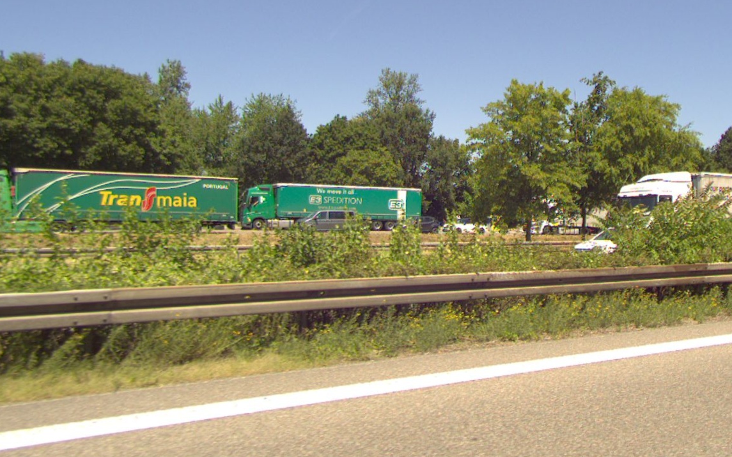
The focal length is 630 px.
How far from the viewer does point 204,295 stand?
6116 millimetres

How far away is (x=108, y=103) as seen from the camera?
5363 cm

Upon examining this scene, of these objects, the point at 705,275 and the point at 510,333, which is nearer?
the point at 510,333

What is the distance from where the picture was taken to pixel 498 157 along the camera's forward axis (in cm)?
3887

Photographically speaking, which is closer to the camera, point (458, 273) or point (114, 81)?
point (458, 273)

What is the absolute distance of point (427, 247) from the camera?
26.4 feet

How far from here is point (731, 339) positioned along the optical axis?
672 cm

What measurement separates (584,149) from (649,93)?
566 centimetres

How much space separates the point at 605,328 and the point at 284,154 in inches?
2758

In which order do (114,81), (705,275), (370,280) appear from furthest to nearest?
(114,81) → (705,275) → (370,280)

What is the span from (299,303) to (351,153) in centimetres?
5951

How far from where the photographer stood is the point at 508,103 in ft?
131

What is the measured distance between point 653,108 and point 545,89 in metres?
7.44

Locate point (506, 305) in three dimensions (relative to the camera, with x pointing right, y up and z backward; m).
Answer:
(1.71, -0.89, -7.49)

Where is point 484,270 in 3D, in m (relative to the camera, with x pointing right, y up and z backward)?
(1.40, -0.48, -7.30)

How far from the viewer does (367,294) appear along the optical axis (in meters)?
6.85

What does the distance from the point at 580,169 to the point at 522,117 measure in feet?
18.4

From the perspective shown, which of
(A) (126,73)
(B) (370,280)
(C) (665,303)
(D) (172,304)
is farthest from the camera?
(A) (126,73)

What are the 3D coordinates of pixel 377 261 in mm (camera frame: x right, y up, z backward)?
(161, -386, -7870)

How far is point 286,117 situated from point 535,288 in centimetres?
7257

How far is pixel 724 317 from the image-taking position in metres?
8.00

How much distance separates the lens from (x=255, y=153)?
76.2 metres

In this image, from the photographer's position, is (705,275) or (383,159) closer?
(705,275)
